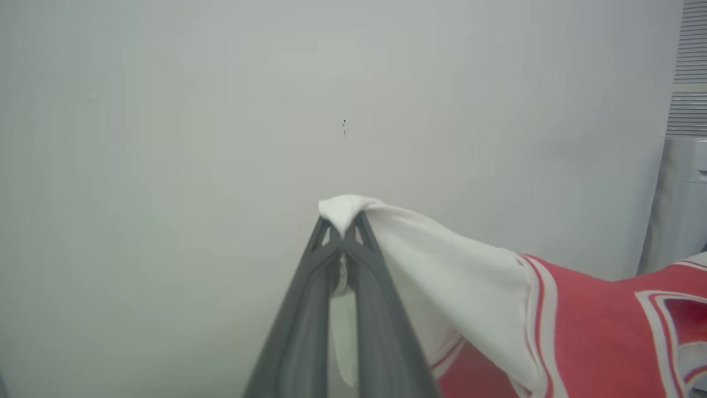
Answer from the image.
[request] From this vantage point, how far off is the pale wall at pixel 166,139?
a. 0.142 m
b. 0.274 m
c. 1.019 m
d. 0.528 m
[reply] d
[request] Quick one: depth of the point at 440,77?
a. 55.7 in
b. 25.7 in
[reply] b
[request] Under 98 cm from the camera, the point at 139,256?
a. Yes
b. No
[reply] a
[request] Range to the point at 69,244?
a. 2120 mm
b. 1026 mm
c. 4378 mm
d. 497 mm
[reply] d
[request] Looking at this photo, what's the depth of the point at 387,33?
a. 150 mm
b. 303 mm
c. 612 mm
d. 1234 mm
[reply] c
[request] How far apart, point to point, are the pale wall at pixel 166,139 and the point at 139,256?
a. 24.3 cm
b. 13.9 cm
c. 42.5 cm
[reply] a
